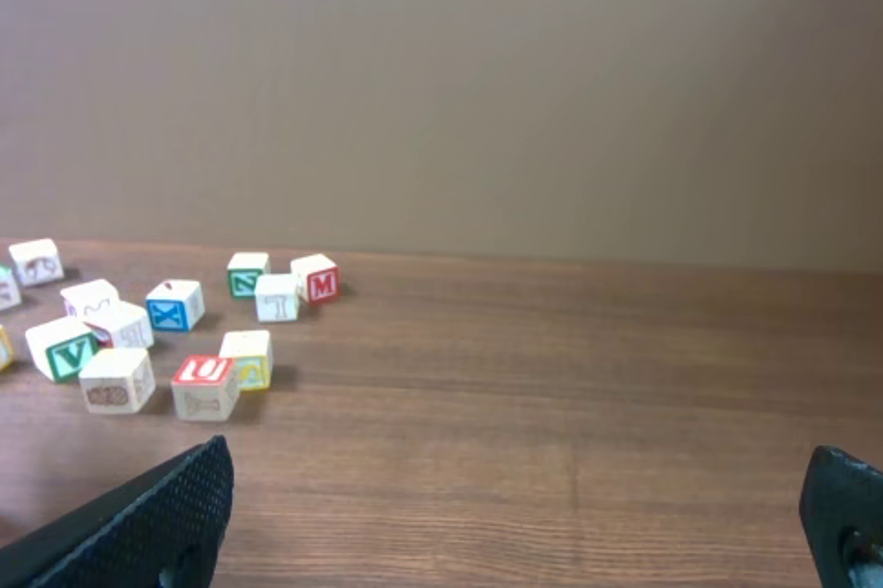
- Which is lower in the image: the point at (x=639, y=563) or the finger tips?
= the point at (x=639, y=563)
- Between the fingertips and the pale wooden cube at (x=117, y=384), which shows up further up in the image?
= the pale wooden cube at (x=117, y=384)
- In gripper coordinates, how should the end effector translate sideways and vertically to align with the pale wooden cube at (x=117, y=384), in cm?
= 25.2 left / 15.4 down
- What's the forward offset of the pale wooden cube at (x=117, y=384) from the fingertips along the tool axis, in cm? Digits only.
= 22.9
